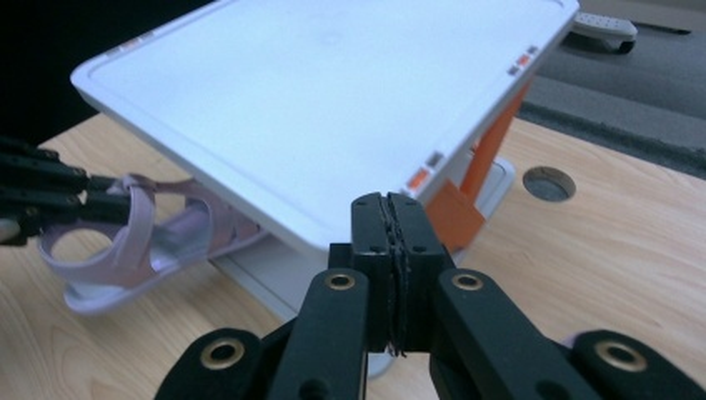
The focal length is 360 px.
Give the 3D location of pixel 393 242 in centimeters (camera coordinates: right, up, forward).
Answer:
(1.0, -1.0, 8.5)

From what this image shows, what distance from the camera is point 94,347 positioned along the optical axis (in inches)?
11.39

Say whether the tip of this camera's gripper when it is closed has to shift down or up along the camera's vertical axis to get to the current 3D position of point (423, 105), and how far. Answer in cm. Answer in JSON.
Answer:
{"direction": "up", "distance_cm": 5.3}

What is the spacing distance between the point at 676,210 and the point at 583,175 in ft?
0.262

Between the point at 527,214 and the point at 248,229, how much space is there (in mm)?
254

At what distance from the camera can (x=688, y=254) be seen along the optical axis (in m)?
0.299

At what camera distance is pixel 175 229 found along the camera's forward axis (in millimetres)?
283

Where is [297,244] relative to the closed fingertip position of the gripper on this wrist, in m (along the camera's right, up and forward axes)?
(-0.030, -0.010, 0.025)

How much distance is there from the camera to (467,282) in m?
0.070

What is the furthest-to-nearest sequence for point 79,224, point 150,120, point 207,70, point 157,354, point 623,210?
1. point 623,210
2. point 157,354
3. point 79,224
4. point 207,70
5. point 150,120

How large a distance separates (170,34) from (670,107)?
1700mm

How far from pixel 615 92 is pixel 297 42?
1.616m

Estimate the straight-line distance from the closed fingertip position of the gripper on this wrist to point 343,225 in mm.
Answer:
25

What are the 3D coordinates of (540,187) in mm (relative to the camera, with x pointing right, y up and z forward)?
(188, 12, 360)

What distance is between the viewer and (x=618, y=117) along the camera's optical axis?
131.6 centimetres

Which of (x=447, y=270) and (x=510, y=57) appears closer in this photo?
(x=447, y=270)

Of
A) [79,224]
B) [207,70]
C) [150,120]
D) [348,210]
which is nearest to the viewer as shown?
[348,210]

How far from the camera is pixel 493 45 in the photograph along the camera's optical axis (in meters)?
0.212

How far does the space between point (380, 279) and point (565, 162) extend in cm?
37.7

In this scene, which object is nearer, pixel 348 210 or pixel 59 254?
pixel 348 210

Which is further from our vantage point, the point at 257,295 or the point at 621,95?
the point at 621,95

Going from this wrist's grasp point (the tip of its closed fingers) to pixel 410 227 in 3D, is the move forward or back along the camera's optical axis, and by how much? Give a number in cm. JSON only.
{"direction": "back", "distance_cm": 2.6}

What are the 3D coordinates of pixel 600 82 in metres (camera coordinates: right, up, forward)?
(1.007, 0.476, 1.458)

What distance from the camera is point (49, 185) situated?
241mm

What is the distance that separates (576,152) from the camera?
38.8 centimetres

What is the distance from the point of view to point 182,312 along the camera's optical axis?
0.302 m

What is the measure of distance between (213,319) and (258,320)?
3.8 centimetres
